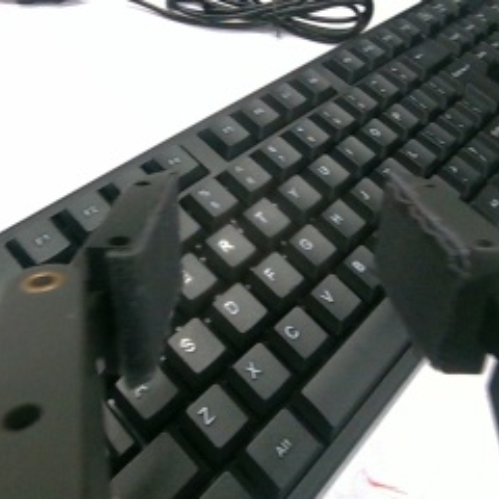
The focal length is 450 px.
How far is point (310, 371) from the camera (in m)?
0.146
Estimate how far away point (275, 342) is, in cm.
14.5
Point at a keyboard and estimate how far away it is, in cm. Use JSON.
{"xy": [443, 100], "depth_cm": 22.6}
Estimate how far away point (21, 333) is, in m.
0.066
